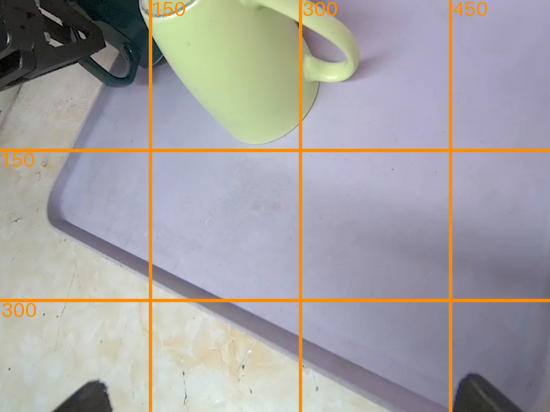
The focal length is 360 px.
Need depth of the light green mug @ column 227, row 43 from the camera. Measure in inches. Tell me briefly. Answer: About 7.8 in.
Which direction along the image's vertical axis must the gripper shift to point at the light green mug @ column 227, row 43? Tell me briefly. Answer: In the picture, up.
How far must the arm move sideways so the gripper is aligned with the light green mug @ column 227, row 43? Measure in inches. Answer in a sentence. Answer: It comes to 1.3 in left.
